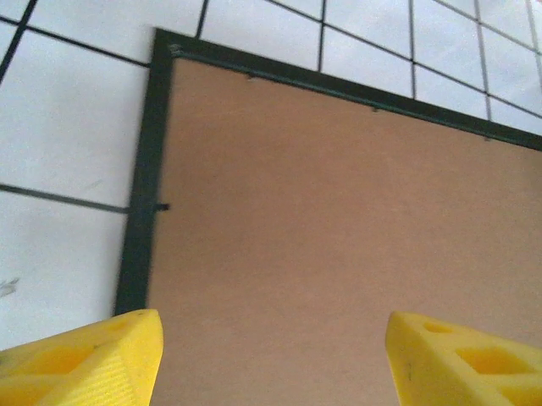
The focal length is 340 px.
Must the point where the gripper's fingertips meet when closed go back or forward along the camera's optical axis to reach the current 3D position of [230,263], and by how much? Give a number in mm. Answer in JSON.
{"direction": "forward", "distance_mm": 112}

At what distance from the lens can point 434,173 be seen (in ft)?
0.957

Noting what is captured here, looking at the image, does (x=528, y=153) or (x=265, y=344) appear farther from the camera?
(x=528, y=153)

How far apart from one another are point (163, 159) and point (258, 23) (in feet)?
0.467

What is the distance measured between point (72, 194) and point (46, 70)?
0.257 feet

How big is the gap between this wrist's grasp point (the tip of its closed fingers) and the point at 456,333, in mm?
45

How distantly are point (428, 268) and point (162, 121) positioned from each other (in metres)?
0.224

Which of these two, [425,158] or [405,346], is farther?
[425,158]

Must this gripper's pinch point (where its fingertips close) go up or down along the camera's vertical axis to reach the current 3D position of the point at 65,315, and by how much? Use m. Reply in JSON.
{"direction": "down", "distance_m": 0.022}

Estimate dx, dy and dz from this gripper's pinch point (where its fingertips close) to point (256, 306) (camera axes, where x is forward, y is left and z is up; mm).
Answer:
(111, 10, -28)

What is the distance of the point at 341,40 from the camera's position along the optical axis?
0.294m

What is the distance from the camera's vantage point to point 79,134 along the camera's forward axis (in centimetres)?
19.4

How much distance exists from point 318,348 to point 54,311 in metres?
0.151

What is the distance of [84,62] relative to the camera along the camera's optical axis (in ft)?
0.676

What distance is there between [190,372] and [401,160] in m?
0.225

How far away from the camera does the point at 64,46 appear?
0.205 m

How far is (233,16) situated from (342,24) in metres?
0.104

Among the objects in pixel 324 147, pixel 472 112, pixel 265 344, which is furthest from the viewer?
pixel 472 112

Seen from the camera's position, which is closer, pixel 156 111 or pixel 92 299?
pixel 92 299

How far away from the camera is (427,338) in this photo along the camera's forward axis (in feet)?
0.241

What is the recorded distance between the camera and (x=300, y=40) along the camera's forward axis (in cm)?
27.6

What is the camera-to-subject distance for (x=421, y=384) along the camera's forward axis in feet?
0.245

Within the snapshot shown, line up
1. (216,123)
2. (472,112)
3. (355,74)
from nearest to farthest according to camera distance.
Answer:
1. (216,123)
2. (355,74)
3. (472,112)

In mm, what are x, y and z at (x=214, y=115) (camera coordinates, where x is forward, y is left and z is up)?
(229, 37, 61)

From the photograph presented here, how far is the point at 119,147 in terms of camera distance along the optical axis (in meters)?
0.201

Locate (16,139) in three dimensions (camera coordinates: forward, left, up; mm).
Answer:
(182, 139, 36)

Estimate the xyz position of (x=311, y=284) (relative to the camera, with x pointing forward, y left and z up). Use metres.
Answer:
(0.222, -0.028, -0.053)
